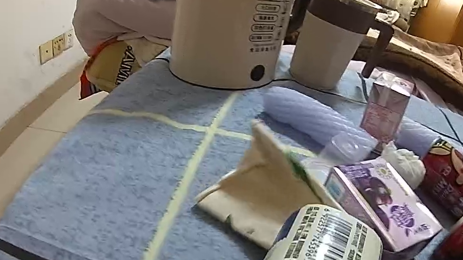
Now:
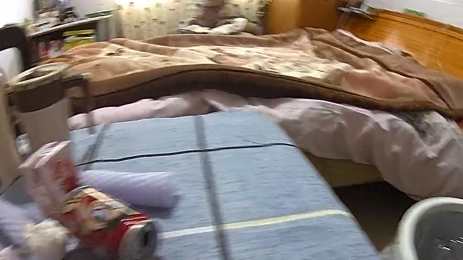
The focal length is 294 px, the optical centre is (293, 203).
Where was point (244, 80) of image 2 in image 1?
[454, 88]
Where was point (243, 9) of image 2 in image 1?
[398, 4]
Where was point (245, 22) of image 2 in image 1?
[397, 16]
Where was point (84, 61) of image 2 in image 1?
out of view
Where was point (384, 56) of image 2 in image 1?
out of view
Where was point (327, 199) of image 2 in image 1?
out of view
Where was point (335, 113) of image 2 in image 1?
out of view
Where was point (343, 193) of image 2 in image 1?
out of view
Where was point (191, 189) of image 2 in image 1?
out of view
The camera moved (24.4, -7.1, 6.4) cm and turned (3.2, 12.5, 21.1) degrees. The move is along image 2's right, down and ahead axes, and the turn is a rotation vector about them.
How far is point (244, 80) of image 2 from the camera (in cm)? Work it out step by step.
Same point in image 1: (454, 88)
Lens distortion: too large to triangulate
Depth by eye ≈ 64.3 cm
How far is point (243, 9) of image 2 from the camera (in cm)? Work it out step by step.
Same point in image 1: (398, 4)
Lens distortion: too large to triangulate
Depth by eye ≈ 223.8 cm
